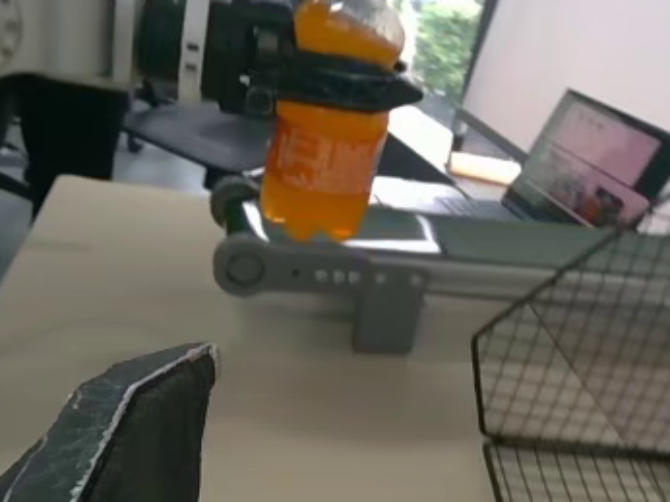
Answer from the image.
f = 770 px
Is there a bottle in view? yes
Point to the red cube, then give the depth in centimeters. not visible
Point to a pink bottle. pink bottle not found
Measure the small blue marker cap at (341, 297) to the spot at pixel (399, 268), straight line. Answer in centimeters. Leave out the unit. small blue marker cap not found
